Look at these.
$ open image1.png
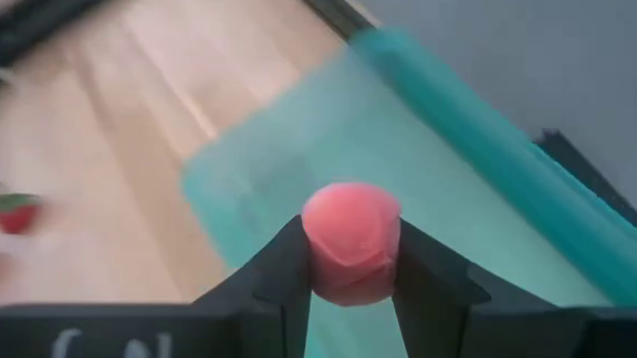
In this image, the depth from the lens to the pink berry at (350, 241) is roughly 8.8 centimeters.
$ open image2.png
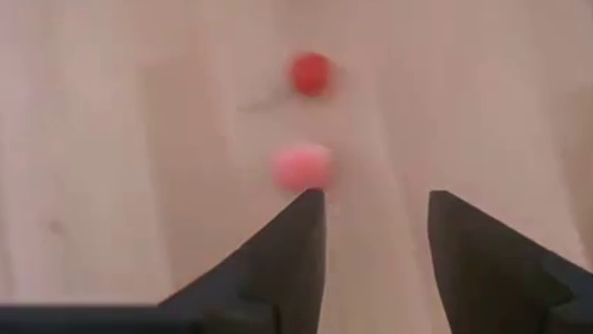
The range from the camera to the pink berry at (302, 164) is 25.5 centimeters.
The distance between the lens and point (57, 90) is 30.2 centimeters.
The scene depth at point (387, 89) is 27.3 centimeters.
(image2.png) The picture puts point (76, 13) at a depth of 30.6 centimeters.
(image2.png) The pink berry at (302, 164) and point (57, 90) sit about 16.6 centimeters from each other.
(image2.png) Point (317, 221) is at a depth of 8.8 centimeters.
